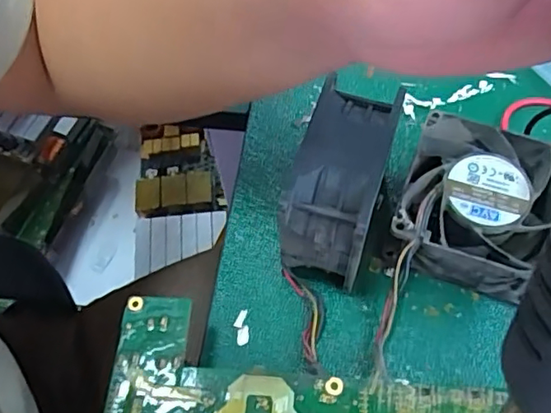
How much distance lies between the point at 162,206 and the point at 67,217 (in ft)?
0.49

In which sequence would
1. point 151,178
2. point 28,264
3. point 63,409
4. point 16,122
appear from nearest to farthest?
1. point 63,409
2. point 28,264
3. point 16,122
4. point 151,178

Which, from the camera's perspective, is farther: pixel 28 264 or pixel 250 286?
pixel 28 264

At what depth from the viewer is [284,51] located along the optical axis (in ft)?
0.60

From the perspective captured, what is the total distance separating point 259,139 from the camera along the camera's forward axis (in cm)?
34.7

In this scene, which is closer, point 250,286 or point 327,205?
point 327,205

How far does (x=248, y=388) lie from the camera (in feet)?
0.80

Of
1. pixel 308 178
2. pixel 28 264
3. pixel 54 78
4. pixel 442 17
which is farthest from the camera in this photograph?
pixel 28 264

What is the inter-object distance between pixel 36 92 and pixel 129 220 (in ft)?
2.25

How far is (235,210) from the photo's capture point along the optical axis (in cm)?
33.0

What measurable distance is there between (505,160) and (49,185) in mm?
750

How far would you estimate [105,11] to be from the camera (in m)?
0.24

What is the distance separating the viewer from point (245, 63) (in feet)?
0.66

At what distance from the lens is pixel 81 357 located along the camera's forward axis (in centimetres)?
47.6

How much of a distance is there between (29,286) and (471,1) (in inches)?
18.89

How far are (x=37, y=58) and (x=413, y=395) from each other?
24.0 centimetres

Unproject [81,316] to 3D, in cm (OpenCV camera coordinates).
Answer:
(-16.9, 9.6, 49.4)

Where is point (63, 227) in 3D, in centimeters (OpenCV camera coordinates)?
(-33.8, 3.3, 90.1)

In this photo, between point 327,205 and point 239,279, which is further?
point 239,279

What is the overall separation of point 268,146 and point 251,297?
97 mm

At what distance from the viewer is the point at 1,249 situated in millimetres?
486

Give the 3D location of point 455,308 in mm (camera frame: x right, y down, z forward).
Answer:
(95, 54, 293)

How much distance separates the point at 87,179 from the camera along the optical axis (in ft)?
3.09
